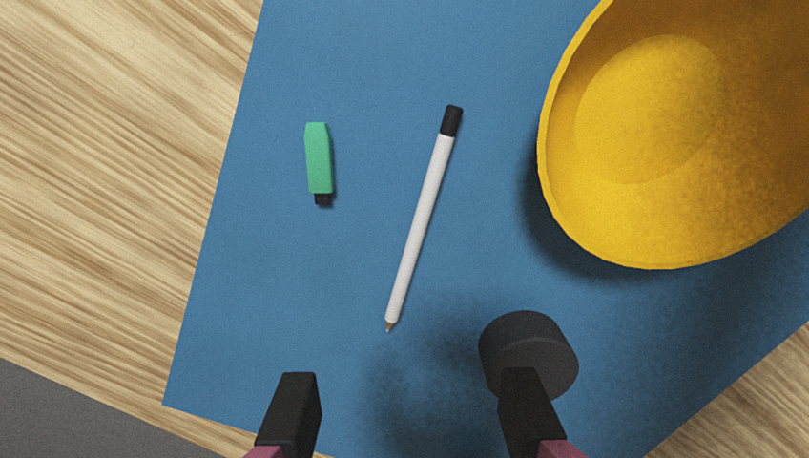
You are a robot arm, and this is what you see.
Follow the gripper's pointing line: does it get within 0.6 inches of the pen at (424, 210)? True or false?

false

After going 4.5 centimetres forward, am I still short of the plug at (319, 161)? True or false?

true

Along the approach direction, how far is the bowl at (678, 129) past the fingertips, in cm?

8.7 centimetres

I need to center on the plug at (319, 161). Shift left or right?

left

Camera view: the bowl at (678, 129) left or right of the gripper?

right

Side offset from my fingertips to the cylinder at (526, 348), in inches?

2.6 inches right

